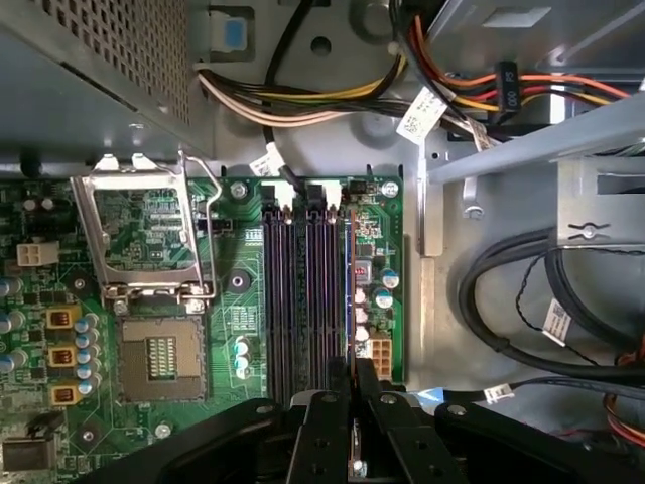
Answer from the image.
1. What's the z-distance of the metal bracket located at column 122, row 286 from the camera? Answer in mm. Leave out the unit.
183
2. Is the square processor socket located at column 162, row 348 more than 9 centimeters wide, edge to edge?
No
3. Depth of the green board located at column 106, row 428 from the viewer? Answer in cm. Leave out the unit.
19.3
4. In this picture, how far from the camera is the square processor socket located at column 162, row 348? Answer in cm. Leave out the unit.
19.0
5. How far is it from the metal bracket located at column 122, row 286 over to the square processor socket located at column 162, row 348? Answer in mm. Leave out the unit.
35
